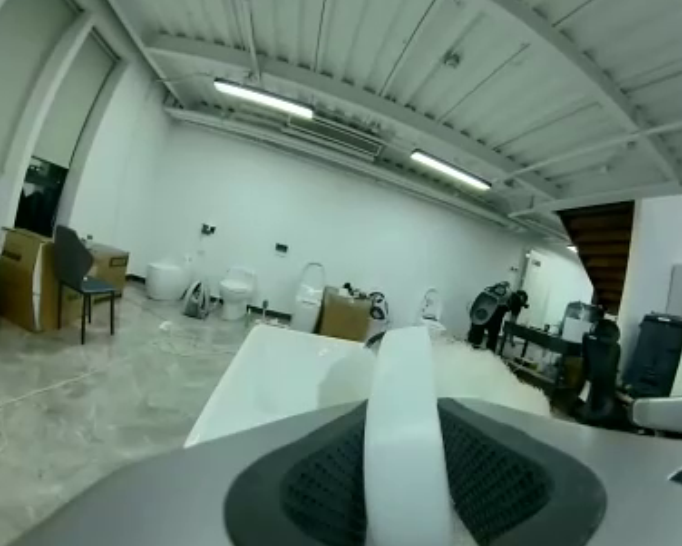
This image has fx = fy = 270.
### Between pixel (x=401, y=287) and pixel (x=414, y=84), what's closest to the camera?
pixel (x=414, y=84)

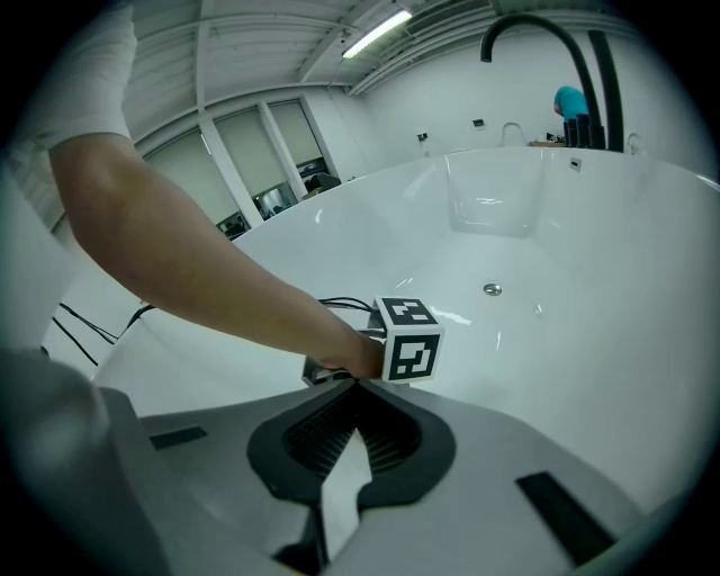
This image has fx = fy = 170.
### Between pixel (x=476, y=170) and the fitting at (x=491, y=289), what's closest to the camera?
the fitting at (x=491, y=289)

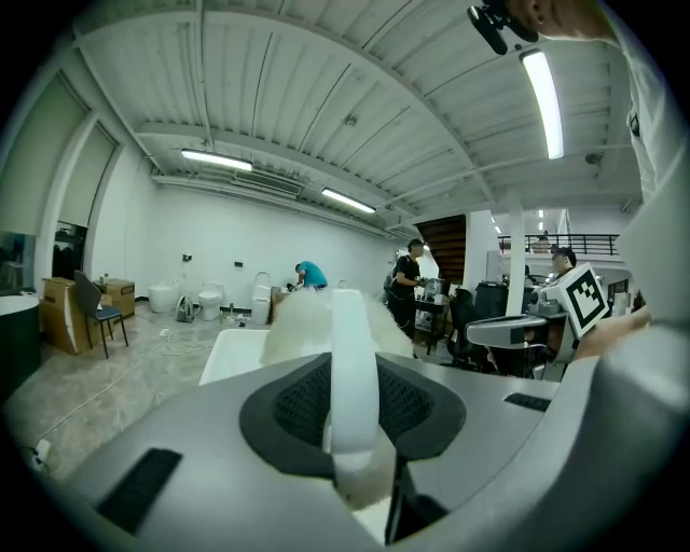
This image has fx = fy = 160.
### Between pixel (x=305, y=185) and pixel (x=343, y=228), what's closest to the camera?
pixel (x=305, y=185)

